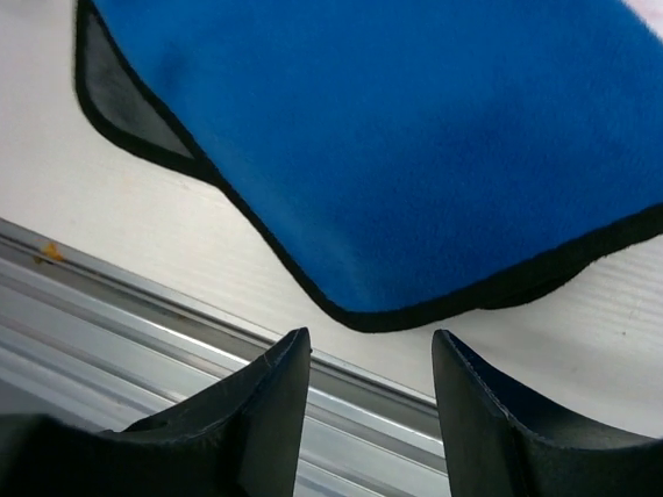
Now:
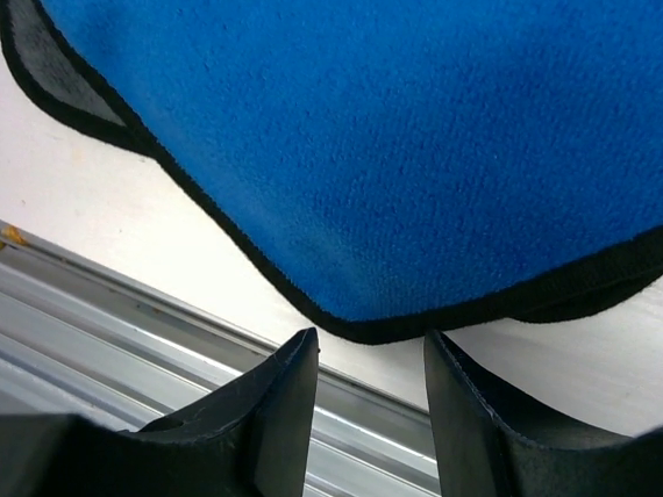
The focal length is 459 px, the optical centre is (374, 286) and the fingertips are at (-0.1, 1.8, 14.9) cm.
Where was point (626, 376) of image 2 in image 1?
[572, 355]
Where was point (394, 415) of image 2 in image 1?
[388, 396]
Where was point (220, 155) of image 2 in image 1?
[257, 171]
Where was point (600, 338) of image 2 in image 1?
[545, 323]
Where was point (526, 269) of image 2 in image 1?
[482, 270]
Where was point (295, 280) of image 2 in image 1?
[309, 273]
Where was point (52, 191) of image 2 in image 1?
[98, 210]
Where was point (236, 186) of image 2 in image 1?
[268, 195]
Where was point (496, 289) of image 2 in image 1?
[459, 286]
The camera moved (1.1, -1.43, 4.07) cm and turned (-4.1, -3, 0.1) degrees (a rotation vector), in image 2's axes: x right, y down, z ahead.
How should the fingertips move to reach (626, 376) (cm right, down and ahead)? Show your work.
Match in image 1: (572, 355)
Lens distortion: small
Without the rotation = (572, 355) rotated by (4.1, 3, -0.1) degrees = (600, 323)
Disparity in y = 323 − 376 = -53 px
Pixels from centre = 323 − 286 = 37 px
Depth = (focal length × move down − pixels from centre × move ahead) ÷ disparity = (459 × (-1.43) − 37 × 4.07) ÷ (-53) = (-656.37 − 150.59) ÷ (-53) = -806.96 ÷ (-53) = 15.2 cm
Right of the camera = (x − centre x) × depth ÷ focal length = (626 − 374) × 15.2 ÷ 459 = 8.3 cm
Down from the camera = (y − centre y) × depth ÷ focal length = (376 − 286) × 15.2 ÷ 459 = 3.0 cm
Offset = (right, down, depth) − fingertips = (8.3, 3.0, 15.2) − (-0.1, 1.8, 14.9) = (8.4, 1.2, 0.3) cm
Is that point where the fingertips would close? no
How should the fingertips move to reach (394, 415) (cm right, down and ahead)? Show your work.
Match in image 1: (388, 396)
Lens distortion: small
Without the rotation = (388, 396) rotated by (4.1, 3, -0.1) degrees = (412, 362)
Disparity in y = 362 − 415 = -53 px
Pixels from centre = 362 − 286 = 76 px
Depth = (focal length × move down − pixels from centre × move ahead) ÷ disparity = (459 × (-1.43) − 76 × 4.07) ÷ (-53) = (-656.37 − 309.32) ÷ (-53) = -965.69 ÷ (-53) = 18.2 cm
Right of the camera = (x − centre x) × depth ÷ focal length = (394 − 374) × 18.2 ÷ 459 = 0.8 cm
Down from the camera = (y − centre y) × depth ÷ focal length = (415 − 286) × 18.2 ÷ 459 = 5.1 cm
Offset = (right, down, depth) − fingertips = (0.8, 5.1, 18.2) − (-0.1, 1.8, 14.9) = (0.9, 3.3, 3.3) cm
Is that point where the fingertips would close? no
